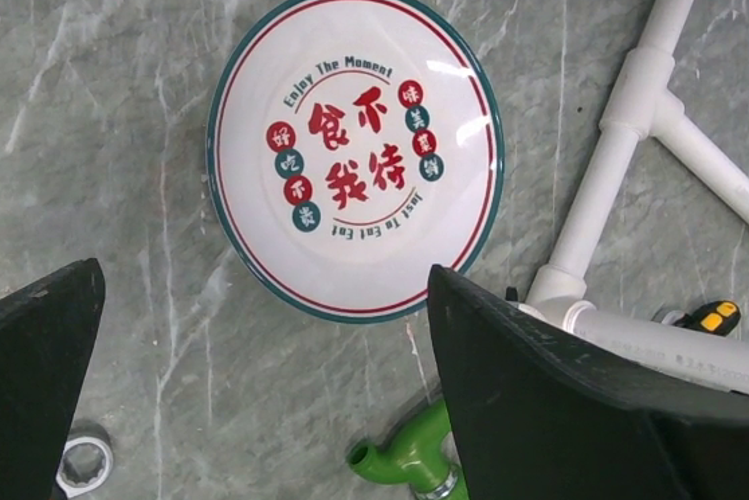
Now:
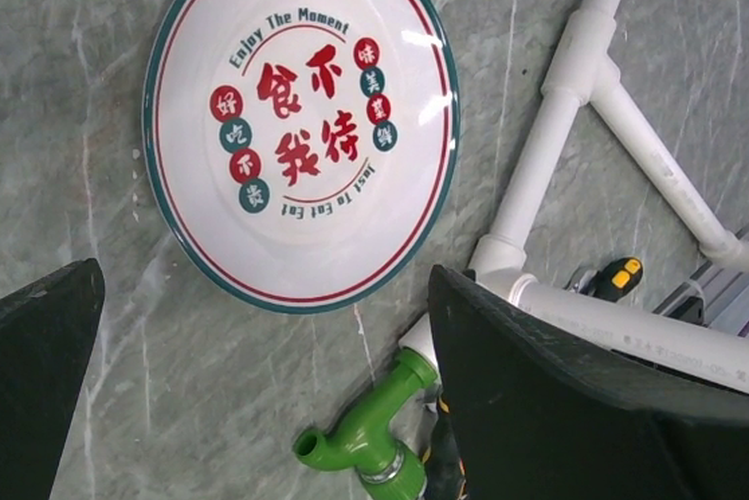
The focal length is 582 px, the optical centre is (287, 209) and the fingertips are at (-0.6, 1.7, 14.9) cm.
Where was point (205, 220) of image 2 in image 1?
[261, 235]
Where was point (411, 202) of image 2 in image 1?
[459, 226]
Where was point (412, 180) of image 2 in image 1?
[460, 206]
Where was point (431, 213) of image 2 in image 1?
[479, 236]
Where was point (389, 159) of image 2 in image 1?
[436, 188]
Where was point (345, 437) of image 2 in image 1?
[397, 452]
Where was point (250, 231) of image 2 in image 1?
[302, 248]
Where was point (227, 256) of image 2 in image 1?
[281, 267]
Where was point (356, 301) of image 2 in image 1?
[405, 317]
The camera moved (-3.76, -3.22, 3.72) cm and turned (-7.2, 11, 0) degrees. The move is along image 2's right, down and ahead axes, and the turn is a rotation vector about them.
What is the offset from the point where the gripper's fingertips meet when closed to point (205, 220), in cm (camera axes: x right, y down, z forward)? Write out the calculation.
In image 1: (261, 235)
Lens distortion: small
Without the rotation = (261, 235) rotated by (7.2, -11, 0) degrees = (146, 161)
Disparity in x = 146 - 205 = -59 px
Pixels from centre = 146 - 287 = -141 px
Depth = (focal length * move right - pixels from centre * move ahead) / disparity = (582 * (-3.76) - (-141) * 3.72) / (-59) = (-2188.32 - (-524.52)) / (-59) = -1663.8 / (-59) = 28.2 cm
Right of the camera = (x - centre x) * depth / focal length = (205 - 287) * 28.2 / 582 = -4.0 cm
Down from the camera = (y - centre y) * depth / focal length = (220 - 209) * 28.2 / 582 = 0.5 cm
From the fingertips = (right, down, depth) - fingertips = (-4.0, 0.5, 28.2) - (-0.6, 1.7, 14.9) = (-3.4, -1.2, 13.3) cm
Between the fingers? no
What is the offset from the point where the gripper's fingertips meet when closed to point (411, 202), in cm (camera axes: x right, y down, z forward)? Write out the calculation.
In image 1: (459, 226)
Lens distortion: small
Without the rotation = (459, 226) rotated by (7.2, -11, 0) degrees = (343, 153)
Disparity in x = 343 - 411 = -68 px
Pixels from centre = 343 - 287 = 56 px
Depth = (focal length * move right - pixels from centre * move ahead) / disparity = (582 * (-3.76) - 56 * 3.72) / (-68) = (-2188.32 - 208.32) / (-68) = -2396.64 / (-68) = 35.2 cm
Right of the camera = (x - centre x) * depth / focal length = (411 - 287) * 35.2 / 582 = 7.5 cm
Down from the camera = (y - centre y) * depth / focal length = (202 - 209) * 35.2 / 582 = -0.4 cm
From the fingertips = (right, down, depth) - fingertips = (7.5, -0.4, 35.2) - (-0.6, 1.7, 14.9) = (8.1, -2.1, 20.3) cm
Between the fingers? no
